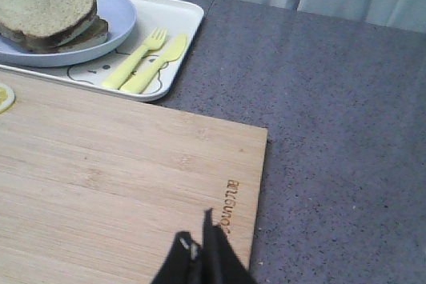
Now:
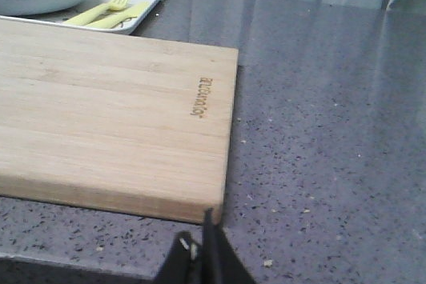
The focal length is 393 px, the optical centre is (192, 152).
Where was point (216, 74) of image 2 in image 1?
[243, 174]
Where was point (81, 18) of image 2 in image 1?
[121, 71]
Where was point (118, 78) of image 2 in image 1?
[153, 182]
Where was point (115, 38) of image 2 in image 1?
[152, 111]
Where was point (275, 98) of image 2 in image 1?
[296, 196]
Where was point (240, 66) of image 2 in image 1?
[269, 142]
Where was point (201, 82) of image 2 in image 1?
[228, 187]
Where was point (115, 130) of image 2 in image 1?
[149, 264]
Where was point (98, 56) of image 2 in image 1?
[136, 145]
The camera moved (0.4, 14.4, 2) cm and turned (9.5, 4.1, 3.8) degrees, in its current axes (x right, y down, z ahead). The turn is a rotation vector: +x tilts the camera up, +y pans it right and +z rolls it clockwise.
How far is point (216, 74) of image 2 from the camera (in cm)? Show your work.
Same point in image 1: (243, 174)
Lens distortion: small
With the camera's turn undone = (243, 174) rotated by (-9.5, -4.1, -3.8) degrees = (219, 238)
Shift in y = 238 - 74 = 164 px
Pixels from centre = 238 - 152 = 86 px
Depth = (focal length * move down - pixels from centre * move ahead) / shift = (393 * 14.4 - 86 * 2) / 164 = (5659.2 - 172) / 164 = 5487.2 / 164 = 33.5 cm
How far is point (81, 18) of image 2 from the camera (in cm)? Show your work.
Same point in image 1: (121, 71)
Lens distortion: small
With the camera's turn undone = (121, 71) rotated by (-9.5, -4.1, -3.8) degrees = (90, 142)
Shift in y = 142 - 18 = 124 px
Pixels from centre = 142 - 152 = -10 px
Depth = (focal length * move down - pixels from centre * move ahead) / shift = (393 * 14.4 - (-10) * 2) / 124 = (5659.2 - (-20)) / 124 = 5679.2 / 124 = 45.8 cm
